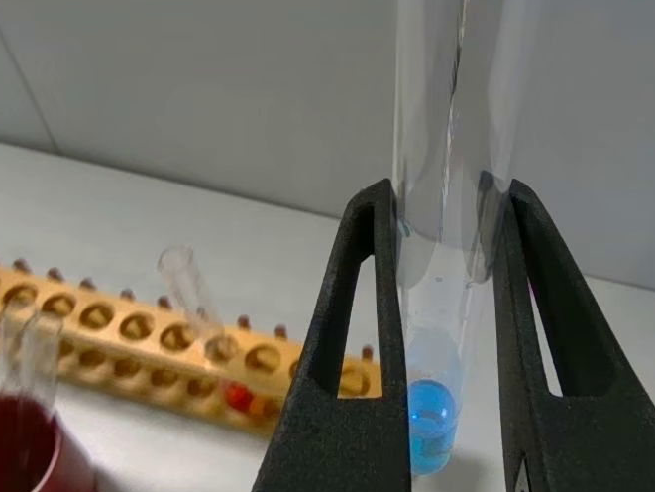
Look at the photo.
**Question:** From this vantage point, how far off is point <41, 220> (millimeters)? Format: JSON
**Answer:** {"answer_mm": 629}

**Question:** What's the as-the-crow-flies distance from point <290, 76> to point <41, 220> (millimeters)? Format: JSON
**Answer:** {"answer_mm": 291}

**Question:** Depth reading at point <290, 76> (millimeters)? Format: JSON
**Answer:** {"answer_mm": 502}

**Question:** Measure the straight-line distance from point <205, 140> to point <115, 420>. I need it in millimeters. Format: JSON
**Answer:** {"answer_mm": 249}

